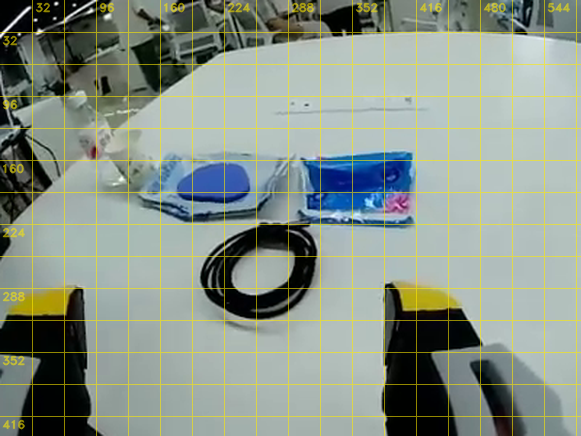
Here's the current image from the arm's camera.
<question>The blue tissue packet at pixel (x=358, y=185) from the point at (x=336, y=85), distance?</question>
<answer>Approx. 36.1 centimetres</answer>
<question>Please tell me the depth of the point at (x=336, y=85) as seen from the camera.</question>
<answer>Approx. 60.7 centimetres</answer>
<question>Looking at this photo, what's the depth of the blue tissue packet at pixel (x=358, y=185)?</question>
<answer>Approx. 34.0 centimetres</answer>
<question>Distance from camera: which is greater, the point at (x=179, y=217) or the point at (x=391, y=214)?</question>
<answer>The point at (x=179, y=217)</answer>
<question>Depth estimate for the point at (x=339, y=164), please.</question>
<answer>Approx. 33.8 centimetres</answer>
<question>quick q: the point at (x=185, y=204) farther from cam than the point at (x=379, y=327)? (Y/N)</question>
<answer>Y</answer>
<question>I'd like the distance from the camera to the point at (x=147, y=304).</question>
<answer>Approx. 28.5 centimetres</answer>
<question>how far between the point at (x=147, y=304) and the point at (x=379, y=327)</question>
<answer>Approx. 22.2 centimetres</answer>
